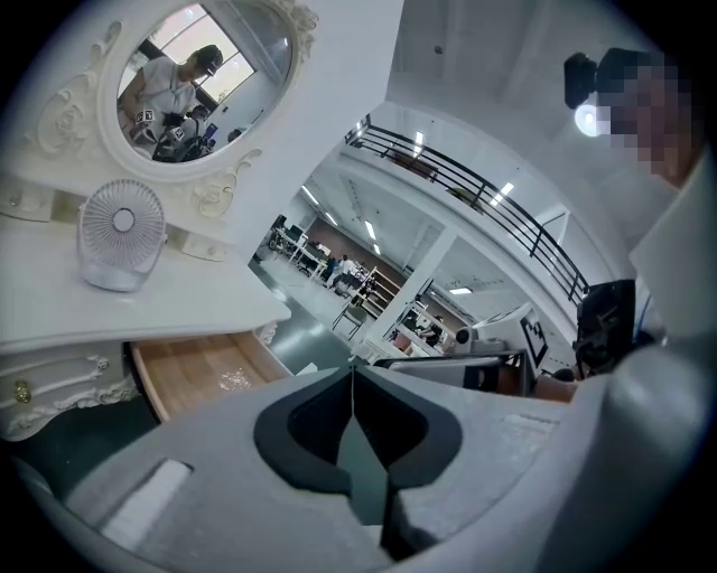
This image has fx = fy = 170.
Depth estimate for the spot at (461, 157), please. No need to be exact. Approximately 244 cm
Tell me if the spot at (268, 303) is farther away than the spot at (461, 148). No
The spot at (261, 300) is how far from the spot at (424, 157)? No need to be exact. Approximately 372 cm
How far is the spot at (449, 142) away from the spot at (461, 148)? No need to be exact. Approximately 24 cm
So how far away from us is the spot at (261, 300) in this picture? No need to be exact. Approximately 52 cm
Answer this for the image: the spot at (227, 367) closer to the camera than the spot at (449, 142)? Yes
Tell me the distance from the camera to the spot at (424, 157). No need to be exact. Approximately 269 cm
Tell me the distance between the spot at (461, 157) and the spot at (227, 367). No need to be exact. Approximately 409 cm
